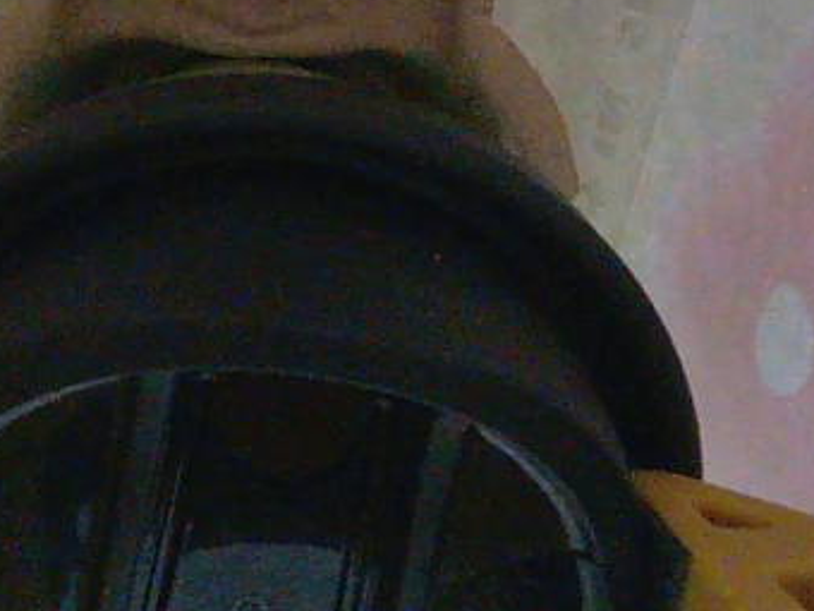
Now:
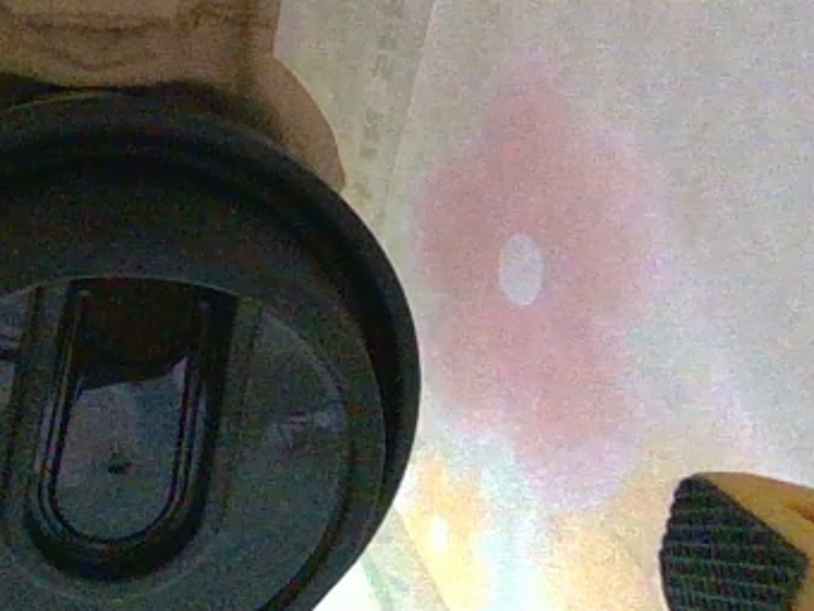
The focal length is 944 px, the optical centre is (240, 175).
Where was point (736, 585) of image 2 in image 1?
on the gripper
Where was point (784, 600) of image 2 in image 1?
on the gripper
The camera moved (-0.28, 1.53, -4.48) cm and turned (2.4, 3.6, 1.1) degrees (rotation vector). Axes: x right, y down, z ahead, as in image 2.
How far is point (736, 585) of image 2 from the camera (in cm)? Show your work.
In image 1: it moves with the camera, so can't triangulate
Estimated depth ≈ 8.2 cm
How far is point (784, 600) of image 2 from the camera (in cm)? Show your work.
In image 1: it moves with the camera, so can't triangulate
Estimated depth ≈ 7.5 cm
